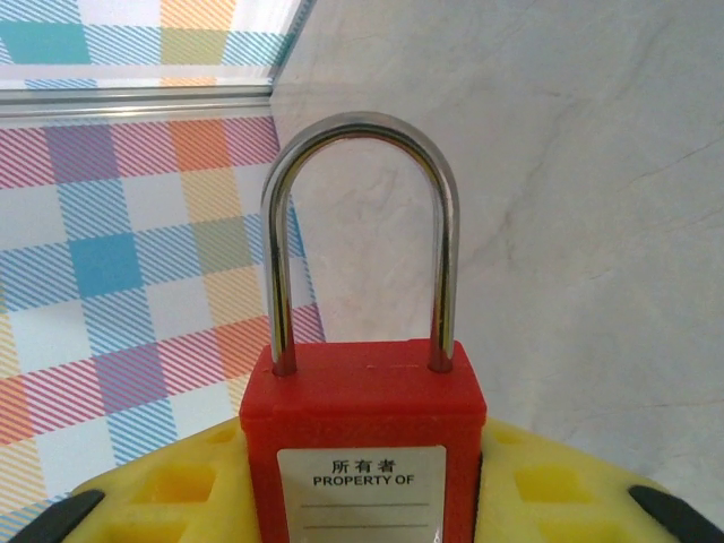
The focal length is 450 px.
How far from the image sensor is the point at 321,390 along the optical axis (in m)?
0.08

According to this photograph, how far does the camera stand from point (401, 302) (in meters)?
0.49

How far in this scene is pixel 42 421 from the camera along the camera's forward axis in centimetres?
61.2

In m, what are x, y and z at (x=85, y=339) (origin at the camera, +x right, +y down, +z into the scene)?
(-0.398, 0.098, 0.646)

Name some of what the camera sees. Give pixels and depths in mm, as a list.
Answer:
- red padlock [363, 437]: 73 mm

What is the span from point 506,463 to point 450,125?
332mm

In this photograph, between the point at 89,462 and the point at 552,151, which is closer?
the point at 552,151

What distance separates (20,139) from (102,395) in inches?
15.47

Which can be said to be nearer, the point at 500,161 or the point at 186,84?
the point at 500,161

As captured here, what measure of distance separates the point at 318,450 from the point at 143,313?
27.07 inches

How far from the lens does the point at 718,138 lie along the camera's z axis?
0.664 ft

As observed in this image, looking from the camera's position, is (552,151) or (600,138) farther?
(552,151)

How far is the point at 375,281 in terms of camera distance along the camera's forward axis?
537 mm

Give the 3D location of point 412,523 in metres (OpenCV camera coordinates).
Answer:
(0.010, 0.045, 0.080)

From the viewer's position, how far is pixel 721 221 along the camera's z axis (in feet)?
0.68

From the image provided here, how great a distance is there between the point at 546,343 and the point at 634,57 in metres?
0.18

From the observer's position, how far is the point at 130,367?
2.184ft

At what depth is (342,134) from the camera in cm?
7.5
